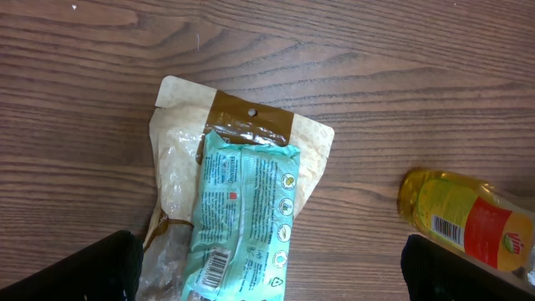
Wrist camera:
- sideways and up-down end effector shift to the teal packet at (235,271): left: 0.9in; down: 3.6in
- Euclidean distance to the yellow bottle from fingertips: 7.8in
- approach-axis distance from the gripper tips to the teal packet: 2.7in
